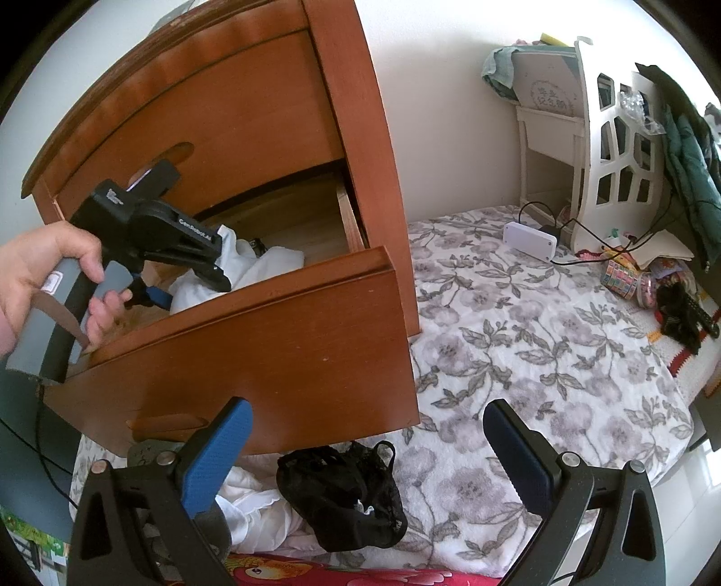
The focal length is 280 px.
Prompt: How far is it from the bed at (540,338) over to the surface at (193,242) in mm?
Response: 439mm

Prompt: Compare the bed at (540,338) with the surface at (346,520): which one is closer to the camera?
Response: the surface at (346,520)

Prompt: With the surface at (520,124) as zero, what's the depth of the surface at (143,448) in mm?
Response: -325mm

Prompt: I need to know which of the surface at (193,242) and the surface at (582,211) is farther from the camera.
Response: the surface at (582,211)

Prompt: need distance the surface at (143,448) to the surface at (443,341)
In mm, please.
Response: 385mm

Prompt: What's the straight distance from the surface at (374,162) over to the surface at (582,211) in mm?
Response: 448mm

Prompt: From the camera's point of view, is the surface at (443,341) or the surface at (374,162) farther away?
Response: the surface at (443,341)

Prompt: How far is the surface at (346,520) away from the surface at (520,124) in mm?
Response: 826mm

